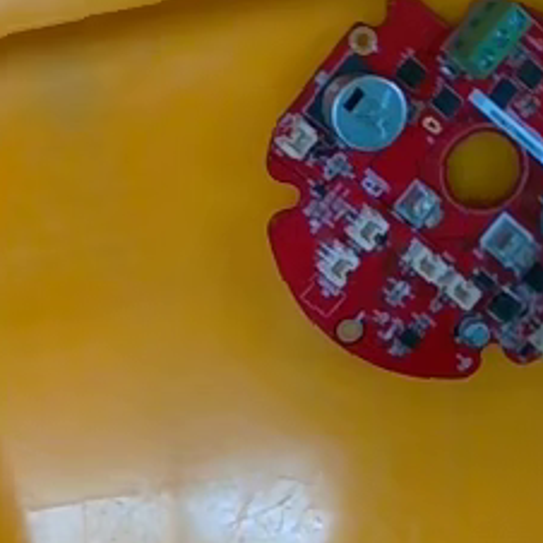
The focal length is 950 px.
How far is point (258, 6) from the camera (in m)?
0.217
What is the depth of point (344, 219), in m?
0.224
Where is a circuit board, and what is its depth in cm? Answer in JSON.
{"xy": [385, 258], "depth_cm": 22.8}
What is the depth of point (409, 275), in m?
0.229
